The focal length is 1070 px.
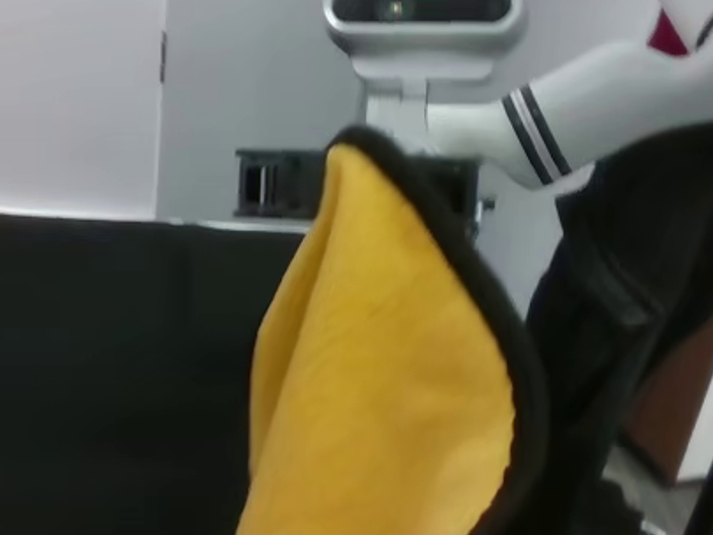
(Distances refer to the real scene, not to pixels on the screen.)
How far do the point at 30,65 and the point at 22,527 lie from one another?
420mm

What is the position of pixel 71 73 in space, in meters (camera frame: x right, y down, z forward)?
(-0.232, -0.159, 0.879)

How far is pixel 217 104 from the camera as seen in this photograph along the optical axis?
95.8cm

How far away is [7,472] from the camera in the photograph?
24.49 inches

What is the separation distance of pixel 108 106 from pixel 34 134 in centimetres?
6.5

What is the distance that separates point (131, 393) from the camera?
703 millimetres

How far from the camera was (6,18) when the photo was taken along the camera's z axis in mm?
838

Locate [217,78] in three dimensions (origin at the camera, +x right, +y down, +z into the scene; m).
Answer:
(-0.122, -0.166, 0.946)

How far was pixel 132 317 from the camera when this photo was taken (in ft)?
2.574

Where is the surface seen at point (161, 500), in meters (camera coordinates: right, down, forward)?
(-0.113, 0.135, 0.613)

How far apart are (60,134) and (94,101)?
0.130 feet

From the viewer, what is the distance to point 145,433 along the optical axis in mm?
667

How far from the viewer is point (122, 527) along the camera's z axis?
0.591m

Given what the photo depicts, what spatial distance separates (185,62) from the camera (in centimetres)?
92.8

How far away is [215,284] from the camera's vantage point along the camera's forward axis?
84.3cm
